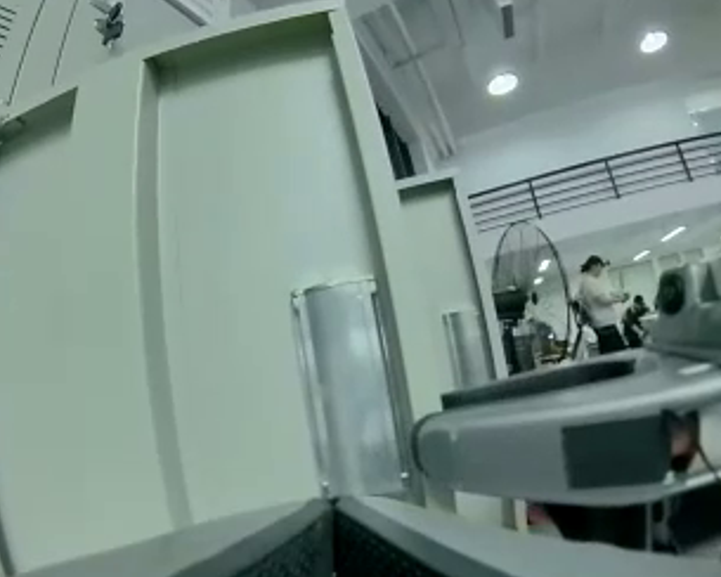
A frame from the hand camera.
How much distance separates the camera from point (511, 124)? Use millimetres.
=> It's roughly 5784 mm from the lens.
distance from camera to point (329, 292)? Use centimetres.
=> Close to 13.7 cm.
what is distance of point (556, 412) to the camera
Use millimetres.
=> Approximately 91 mm.
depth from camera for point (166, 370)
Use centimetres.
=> Maybe 13.0 cm.
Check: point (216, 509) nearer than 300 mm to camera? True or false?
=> True.
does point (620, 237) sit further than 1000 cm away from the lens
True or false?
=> False.
